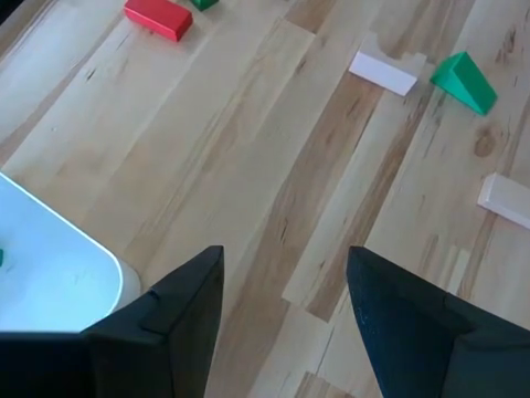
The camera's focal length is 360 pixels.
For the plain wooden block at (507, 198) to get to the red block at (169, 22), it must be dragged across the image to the left.
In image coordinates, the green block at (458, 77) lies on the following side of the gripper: right.
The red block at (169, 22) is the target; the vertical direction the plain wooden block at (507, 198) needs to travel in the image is up.
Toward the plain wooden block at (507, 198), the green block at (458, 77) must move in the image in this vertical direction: down.
